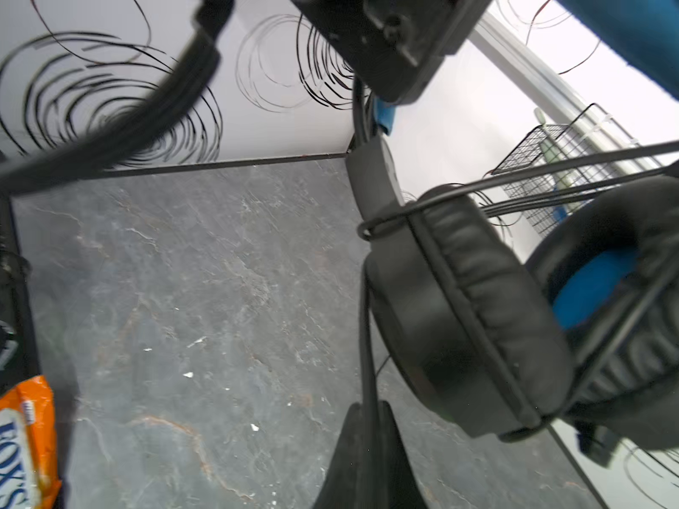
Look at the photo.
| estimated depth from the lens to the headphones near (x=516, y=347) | 0.11 metres |
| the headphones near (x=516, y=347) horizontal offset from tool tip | Right: 0.06 metres |
